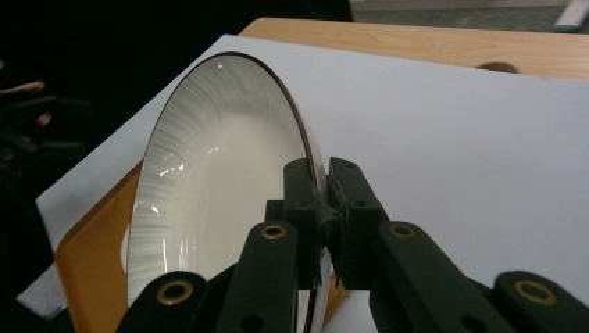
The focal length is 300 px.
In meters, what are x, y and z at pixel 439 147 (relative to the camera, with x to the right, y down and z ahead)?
(0.145, -0.018, 0.300)

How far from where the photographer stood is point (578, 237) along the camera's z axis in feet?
0.702

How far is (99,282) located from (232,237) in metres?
0.278

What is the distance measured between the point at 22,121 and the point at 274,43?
0.394 meters

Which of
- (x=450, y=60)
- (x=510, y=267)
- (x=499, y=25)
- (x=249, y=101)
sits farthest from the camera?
(x=499, y=25)

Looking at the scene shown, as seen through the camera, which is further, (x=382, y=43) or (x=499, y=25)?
(x=499, y=25)

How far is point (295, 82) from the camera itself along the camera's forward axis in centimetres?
46.1

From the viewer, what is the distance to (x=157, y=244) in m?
0.212

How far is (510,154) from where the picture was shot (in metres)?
0.268

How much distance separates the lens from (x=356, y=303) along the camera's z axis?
241mm

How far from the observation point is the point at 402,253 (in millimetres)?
62

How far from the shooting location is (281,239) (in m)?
0.068

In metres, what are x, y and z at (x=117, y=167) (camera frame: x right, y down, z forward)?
(-0.298, 0.002, 0.508)

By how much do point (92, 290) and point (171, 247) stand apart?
0.753ft

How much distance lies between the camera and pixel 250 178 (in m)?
0.182

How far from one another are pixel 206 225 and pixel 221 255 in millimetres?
25

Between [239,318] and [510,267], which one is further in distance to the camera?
[510,267]

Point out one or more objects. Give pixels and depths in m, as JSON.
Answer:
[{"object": "plate", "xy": [207, 188], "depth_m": 0.208}]
